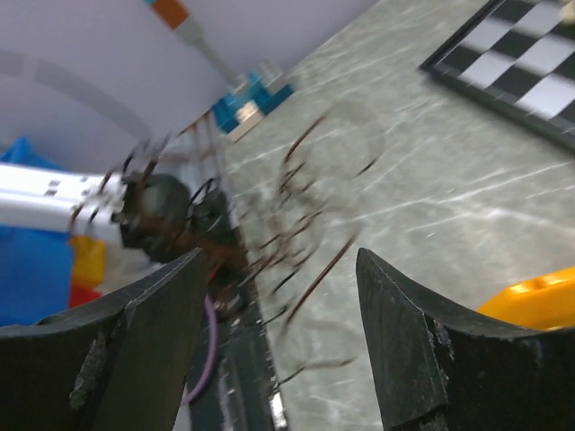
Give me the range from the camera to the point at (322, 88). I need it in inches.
About 21 inches
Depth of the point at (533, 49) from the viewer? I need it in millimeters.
About 345 millimeters
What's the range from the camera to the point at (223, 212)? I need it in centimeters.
About 51 centimeters
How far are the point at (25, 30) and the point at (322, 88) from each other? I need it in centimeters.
About 41 centimeters
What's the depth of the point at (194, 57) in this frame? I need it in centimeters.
About 56 centimeters
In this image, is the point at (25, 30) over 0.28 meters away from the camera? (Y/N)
Y
